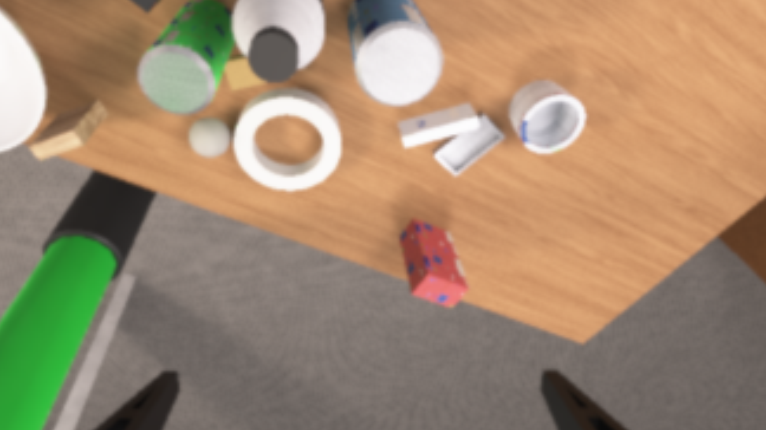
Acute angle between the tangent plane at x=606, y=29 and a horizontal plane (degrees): 0°
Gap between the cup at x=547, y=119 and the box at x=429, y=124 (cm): 4.0 centimetres
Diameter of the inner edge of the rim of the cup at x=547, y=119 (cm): 5.4 centimetres
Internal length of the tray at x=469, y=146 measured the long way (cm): 6.2 centimetres
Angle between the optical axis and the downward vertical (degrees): 39°
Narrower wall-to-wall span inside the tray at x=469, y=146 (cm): 3.3 centimetres
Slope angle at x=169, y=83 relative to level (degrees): 0°
